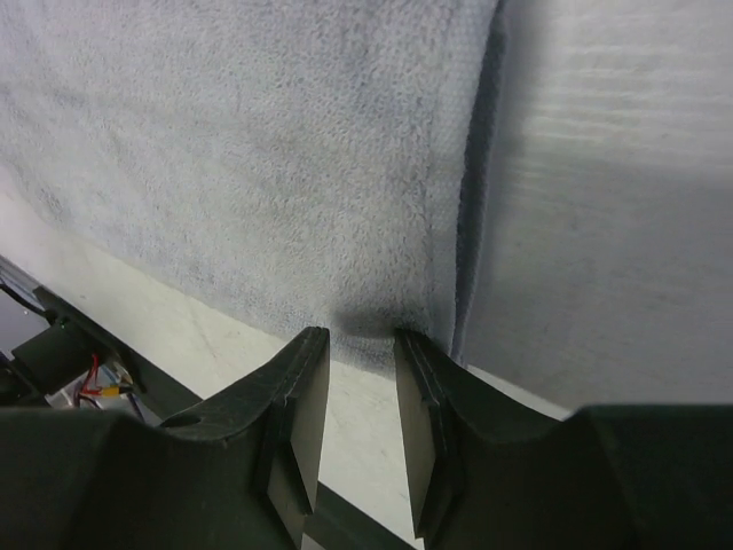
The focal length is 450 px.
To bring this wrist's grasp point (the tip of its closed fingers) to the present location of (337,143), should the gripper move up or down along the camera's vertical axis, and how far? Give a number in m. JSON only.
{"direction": "up", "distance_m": 0.052}

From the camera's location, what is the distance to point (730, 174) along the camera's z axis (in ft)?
0.250

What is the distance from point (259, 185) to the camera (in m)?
0.147

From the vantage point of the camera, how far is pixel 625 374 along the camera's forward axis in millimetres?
110

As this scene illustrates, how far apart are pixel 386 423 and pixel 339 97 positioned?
0.142 m

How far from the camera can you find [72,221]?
0.295 meters

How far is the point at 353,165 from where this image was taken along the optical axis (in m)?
0.117

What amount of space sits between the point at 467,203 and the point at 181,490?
8.7cm

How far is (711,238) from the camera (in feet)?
0.273

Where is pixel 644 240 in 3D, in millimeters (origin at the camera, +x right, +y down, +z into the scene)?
(57, -7, 91)

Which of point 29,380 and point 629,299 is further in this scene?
point 29,380

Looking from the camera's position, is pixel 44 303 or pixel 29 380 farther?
pixel 44 303

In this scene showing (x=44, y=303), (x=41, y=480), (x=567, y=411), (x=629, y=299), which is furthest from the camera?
(x=44, y=303)

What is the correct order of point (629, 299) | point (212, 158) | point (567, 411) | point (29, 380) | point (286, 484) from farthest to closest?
point (29, 380) > point (212, 158) > point (567, 411) > point (629, 299) > point (286, 484)

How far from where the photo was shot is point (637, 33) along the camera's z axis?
7.4 centimetres

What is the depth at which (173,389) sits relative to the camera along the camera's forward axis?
408mm

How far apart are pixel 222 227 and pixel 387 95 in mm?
100

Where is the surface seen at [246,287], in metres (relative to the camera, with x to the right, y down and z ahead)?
(-0.049, 0.006, 0.190)

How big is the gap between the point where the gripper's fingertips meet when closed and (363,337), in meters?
0.010

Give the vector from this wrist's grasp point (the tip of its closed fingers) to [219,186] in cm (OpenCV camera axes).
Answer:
(-4.9, -5.0, 1.3)

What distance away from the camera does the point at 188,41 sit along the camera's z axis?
13.2cm

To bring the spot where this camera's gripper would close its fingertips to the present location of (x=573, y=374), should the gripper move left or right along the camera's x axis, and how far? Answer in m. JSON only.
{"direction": "right", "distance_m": 0.059}

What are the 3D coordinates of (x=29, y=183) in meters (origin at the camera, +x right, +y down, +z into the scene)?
(-0.235, -0.063, 0.312)

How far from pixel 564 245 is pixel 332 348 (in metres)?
0.102

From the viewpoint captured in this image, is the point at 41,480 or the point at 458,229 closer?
the point at 41,480

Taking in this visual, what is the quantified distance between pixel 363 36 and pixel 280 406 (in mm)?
78

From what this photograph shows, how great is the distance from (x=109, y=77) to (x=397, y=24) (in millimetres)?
132
